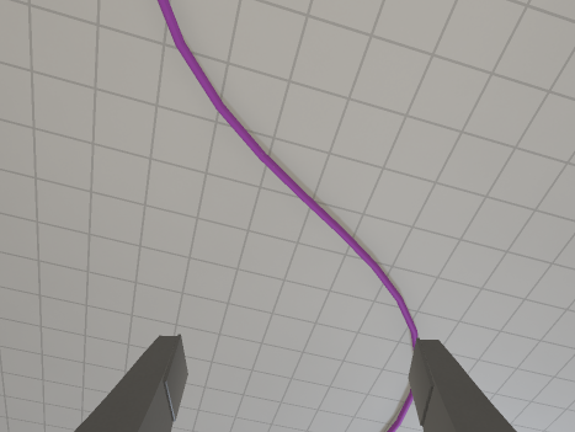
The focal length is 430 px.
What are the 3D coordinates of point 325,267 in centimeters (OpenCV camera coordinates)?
(1.6, 2.1, 17.8)

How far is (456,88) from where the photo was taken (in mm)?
137

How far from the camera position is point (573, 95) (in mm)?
137

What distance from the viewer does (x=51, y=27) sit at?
13.3cm

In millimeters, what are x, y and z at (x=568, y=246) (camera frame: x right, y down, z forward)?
(111, 12, 168)

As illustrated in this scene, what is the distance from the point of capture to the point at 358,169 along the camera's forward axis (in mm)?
154

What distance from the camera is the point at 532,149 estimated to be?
0.147 m

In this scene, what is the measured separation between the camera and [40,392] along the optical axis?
231 millimetres

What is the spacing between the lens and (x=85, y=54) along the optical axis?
0.137 m

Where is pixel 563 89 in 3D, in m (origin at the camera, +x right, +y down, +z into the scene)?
(0.089, -0.041, 0.136)

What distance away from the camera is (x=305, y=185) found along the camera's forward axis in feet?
0.519

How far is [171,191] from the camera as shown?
16.2 centimetres
